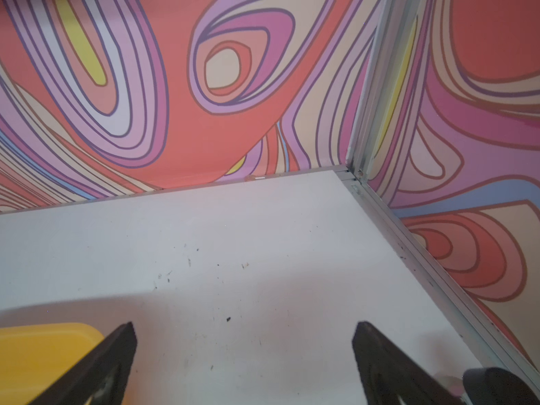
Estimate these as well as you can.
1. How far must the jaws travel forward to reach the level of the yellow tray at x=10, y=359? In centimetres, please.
6.0 centimetres.
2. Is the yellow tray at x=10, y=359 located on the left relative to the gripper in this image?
Yes.
